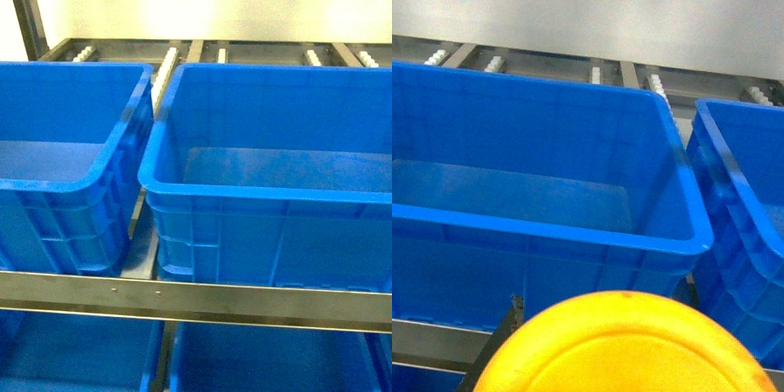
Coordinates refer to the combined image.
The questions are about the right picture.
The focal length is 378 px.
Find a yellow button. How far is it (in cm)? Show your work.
Pixel: (632, 375)
Edges: (484, 369), (763, 369)
Apparent span = 763 - 484 = 279 px
Physical span: about 6.2 cm
Depth = focal length * physical span / apparent span = 378 * 6.2 / 279 = 8.4 cm
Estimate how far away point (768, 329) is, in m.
0.343
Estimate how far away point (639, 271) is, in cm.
30.3
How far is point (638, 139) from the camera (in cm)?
55.0
